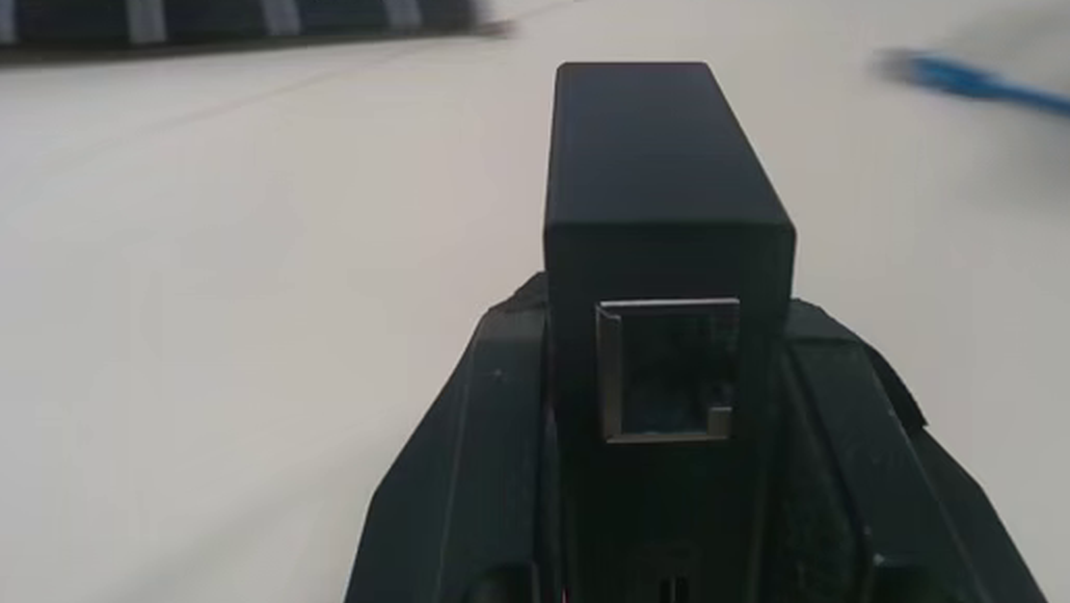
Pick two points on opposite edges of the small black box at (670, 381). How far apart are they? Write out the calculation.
True size ≈ 1.9 cm
Edge pixels: (551, 384), (771, 380)
Apparent size = √((771 - 551)² + (384 - 380)²) = 220 px
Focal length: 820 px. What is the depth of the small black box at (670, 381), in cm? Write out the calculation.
Depth = focal length · true size / apparent size = 820 · 1.9 / 220 = 7.1 cm
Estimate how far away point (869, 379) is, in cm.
7.1
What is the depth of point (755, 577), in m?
0.076
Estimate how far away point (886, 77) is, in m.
0.299
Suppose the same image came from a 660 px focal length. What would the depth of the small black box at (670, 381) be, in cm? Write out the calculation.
Depth = focal length · true size / apparent size = 660 · 1.9 / 220 = 5.7 cm
